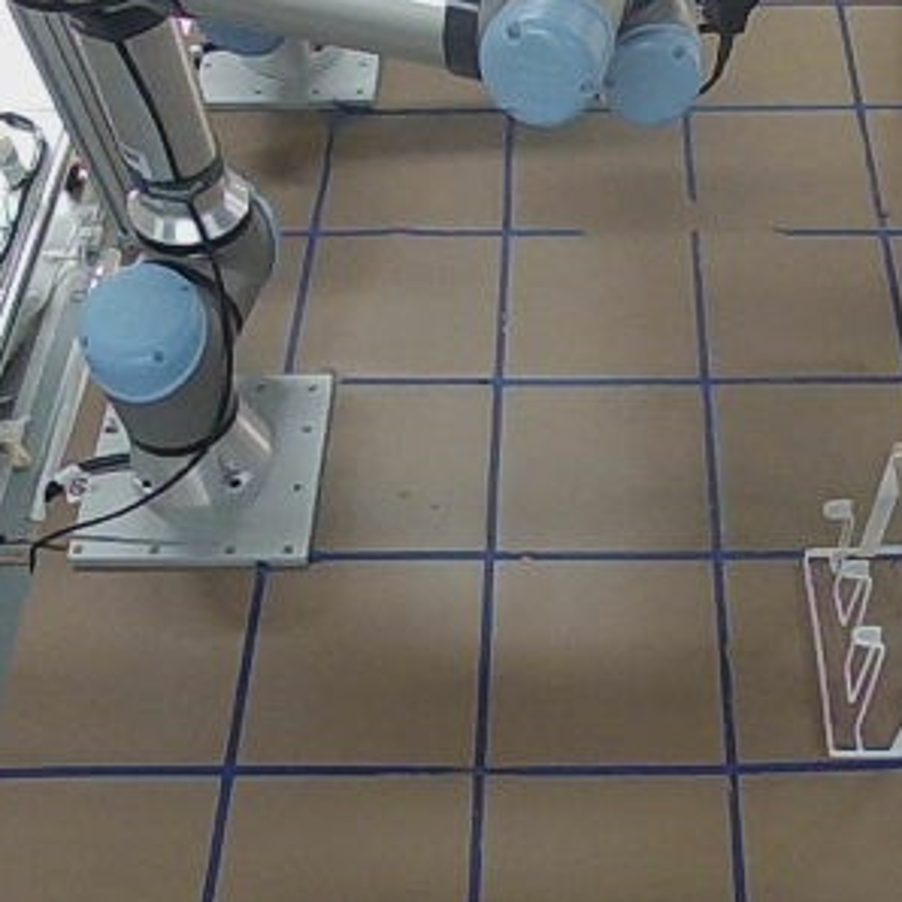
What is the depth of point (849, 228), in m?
1.418
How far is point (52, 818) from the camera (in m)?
1.039
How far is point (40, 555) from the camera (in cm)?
118.5
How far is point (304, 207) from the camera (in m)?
1.443
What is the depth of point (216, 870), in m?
1.016
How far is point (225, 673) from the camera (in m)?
1.114
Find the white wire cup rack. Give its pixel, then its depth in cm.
(894, 655), 111.1 cm
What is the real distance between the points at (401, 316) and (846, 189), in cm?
60.1
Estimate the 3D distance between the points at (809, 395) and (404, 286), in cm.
51.2
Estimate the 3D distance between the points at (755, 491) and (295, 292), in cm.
62.0
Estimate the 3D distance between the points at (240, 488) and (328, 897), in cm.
44.9
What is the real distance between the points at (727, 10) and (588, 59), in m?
0.322
